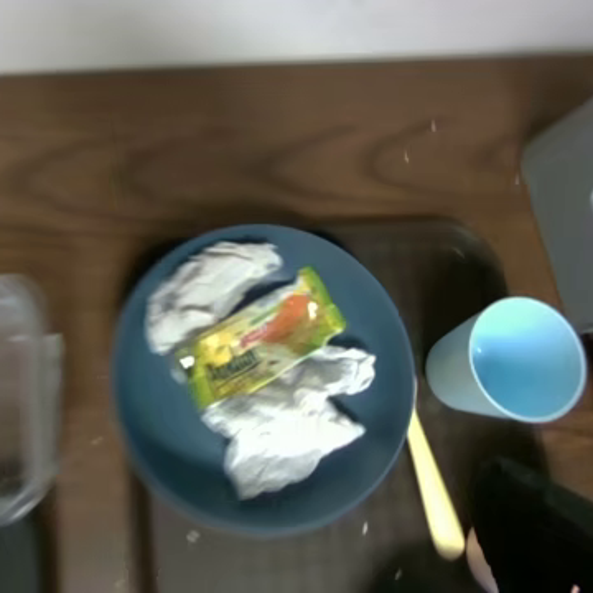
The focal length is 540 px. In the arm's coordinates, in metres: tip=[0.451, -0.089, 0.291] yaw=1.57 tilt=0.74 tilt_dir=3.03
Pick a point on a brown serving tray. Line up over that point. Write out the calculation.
Brown serving tray: at (432, 262)
Going straight down, the gripper lands at: (175, 458)
Error right in the picture ≈ 0.206 m
Error up in the picture ≈ 0.153 m
Picture right, in the arm's axes = (cos(yaw), sin(yaw)) = (cos(1.57), sin(1.57)) = (0.001, 1.000)
Picture up, in the arm's axes = (-sin(yaw), cos(yaw)) = (-1.000, 0.001)
Move = error right * picture right + error up * picture up = 0.206 * (0.001, 1.000) + 0.153 * (-1.000, 0.001) = (-0.153, 0.206) m
Target = tip + move = (0.451, -0.089) + (-0.153, 0.206) = (0.298, 0.117) m
Distance to move = sqrt((-0.153)^2 + 0.206^2) = 0.257 m
Lined up already (within 0.02 m)? 0.257 >= 0.02, so no
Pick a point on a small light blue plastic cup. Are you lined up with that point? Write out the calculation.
Small light blue plastic cup: at (504, 363)
Going straight down, the gripper lands at: (175, 458)
Error right in the picture ≈ 0.230 m
Error up in the picture ≈ 0.064 m
Picture right, in the arm's axes = (cos(yaw), sin(yaw)) = (cos(1.57), sin(1.57)) = (0.001, 1.000)
Picture up, in the arm's axes = (-sin(yaw), cos(yaw)) = (-1.000, 0.001)
Move = error right * picture right + error up * picture up = 0.230 * (0.001, 1.000) + 0.064 * (-1.000, 0.001) = (-0.064, 0.230) m
Target = tip + move = (0.451, -0.089) + (-0.064, 0.230) = (0.387, 0.141) m
Distance to move = sqrt((-0.064)^2 + 0.230^2) = 0.239 m
Lined up (within 0.02 m)? 0.239 >= 0.02, so no
